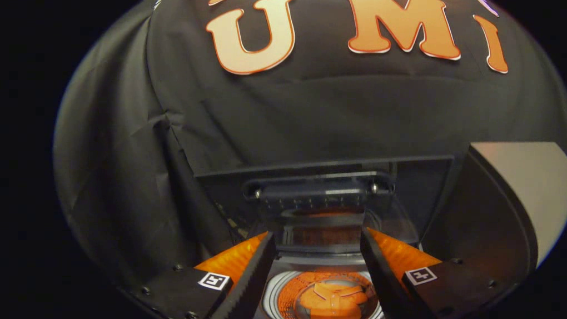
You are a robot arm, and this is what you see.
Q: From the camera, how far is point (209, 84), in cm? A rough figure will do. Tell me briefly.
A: The camera is separated from point (209, 84) by 60 cm.
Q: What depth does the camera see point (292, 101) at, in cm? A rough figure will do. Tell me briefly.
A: From where the picture was taken, point (292, 101) is about 56 cm away.
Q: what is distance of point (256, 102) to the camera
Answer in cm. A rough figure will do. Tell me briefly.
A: In this image, the depth of point (256, 102) is roughly 60 cm.
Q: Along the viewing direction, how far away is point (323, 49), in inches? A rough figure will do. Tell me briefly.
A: Point (323, 49) is at a depth of 17 in.
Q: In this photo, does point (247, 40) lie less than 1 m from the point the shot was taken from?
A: Yes.
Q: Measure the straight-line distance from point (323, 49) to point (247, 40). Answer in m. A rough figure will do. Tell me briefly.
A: A string stretched from point (323, 49) to point (247, 40) would measure 0.25 m.
